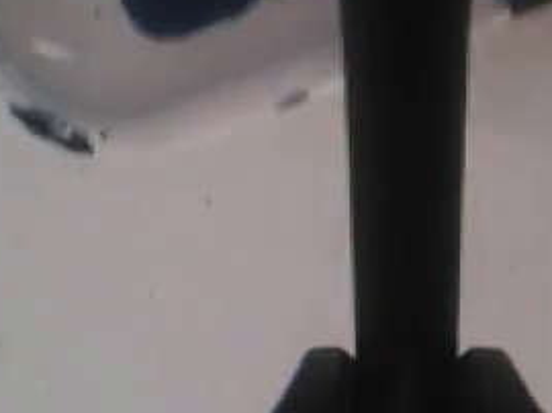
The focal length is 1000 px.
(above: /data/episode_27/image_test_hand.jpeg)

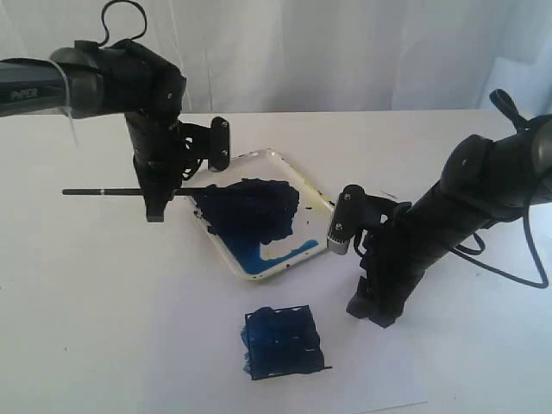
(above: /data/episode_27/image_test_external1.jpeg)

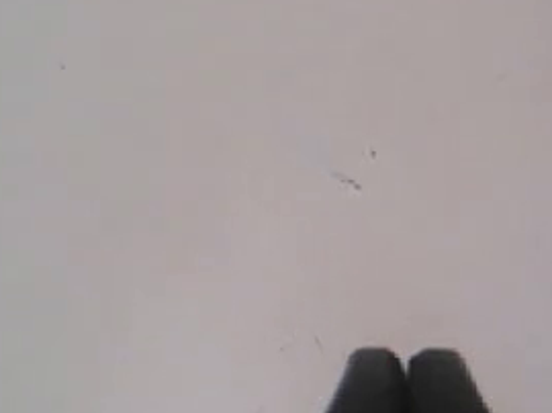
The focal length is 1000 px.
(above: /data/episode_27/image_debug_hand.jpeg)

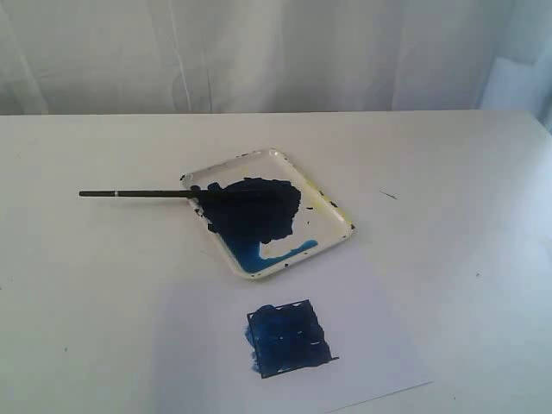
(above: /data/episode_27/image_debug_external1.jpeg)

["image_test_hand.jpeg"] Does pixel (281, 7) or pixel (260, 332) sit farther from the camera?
Pixel (260, 332) is farther.
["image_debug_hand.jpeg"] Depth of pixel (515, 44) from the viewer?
Estimated at 0.427 m.
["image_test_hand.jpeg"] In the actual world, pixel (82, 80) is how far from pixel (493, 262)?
Approximately 0.079 m.
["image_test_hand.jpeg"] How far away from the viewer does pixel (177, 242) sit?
It's 0.201 m away.
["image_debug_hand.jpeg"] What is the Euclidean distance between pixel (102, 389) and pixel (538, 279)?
I'd say 0.183 m.
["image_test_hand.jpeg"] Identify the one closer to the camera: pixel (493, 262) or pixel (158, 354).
Pixel (493, 262) is closer.
